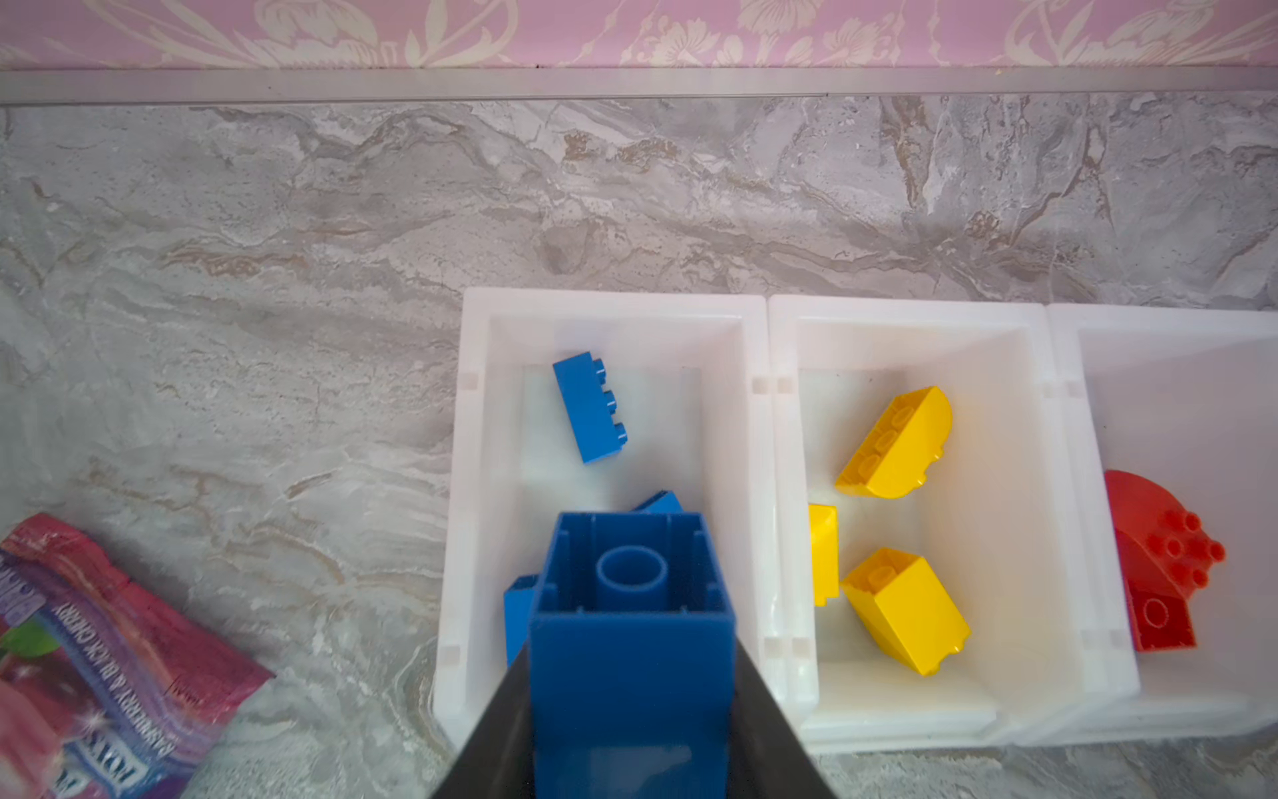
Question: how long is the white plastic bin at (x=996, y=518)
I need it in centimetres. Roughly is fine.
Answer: about 19 cm

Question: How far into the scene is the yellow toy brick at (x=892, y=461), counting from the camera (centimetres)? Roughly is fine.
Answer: about 22 cm

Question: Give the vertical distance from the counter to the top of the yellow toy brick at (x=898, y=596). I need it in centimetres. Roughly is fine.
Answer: about 3 cm

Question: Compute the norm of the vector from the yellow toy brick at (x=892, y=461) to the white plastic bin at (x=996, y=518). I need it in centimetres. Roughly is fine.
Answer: about 5 cm

